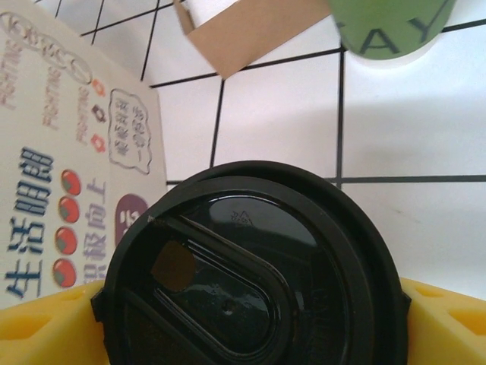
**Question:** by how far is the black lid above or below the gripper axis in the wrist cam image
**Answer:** 14 mm up

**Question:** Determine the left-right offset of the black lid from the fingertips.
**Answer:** 2 mm left

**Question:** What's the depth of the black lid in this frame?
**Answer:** 81 mm

